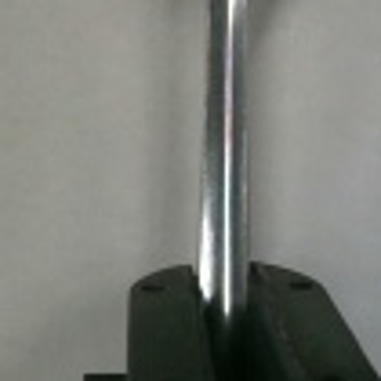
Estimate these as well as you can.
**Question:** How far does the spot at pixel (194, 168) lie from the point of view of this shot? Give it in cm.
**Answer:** 11.8 cm

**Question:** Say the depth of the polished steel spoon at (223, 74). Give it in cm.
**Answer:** 9.3 cm

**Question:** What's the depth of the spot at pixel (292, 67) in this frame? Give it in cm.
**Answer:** 12.2 cm

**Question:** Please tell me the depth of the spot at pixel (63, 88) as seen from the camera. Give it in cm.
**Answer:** 12.1 cm

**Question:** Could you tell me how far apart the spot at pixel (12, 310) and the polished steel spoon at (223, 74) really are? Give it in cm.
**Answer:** 4.7 cm

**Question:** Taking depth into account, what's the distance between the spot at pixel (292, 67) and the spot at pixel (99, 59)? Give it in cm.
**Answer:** 2.9 cm

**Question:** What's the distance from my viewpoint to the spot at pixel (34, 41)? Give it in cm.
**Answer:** 12.2 cm

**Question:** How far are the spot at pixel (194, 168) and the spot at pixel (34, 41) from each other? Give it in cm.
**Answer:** 3.1 cm

